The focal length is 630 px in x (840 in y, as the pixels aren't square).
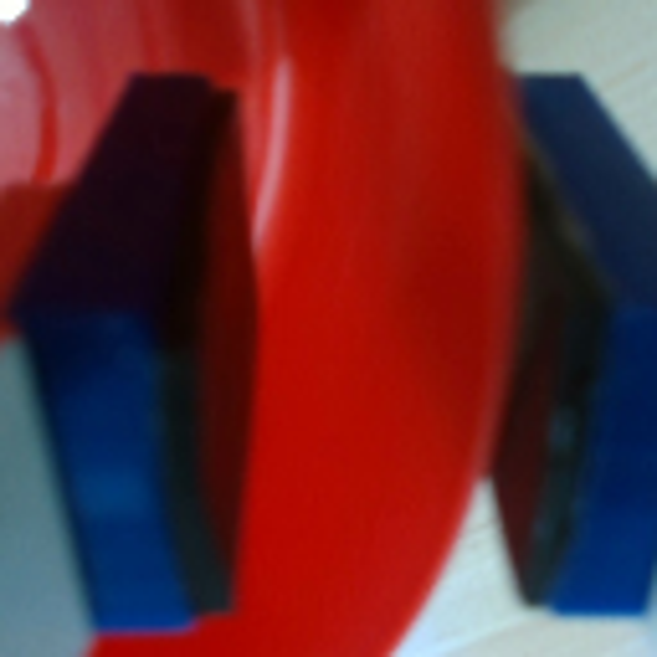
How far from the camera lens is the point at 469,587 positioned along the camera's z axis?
0.179 meters

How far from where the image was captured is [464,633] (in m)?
0.191
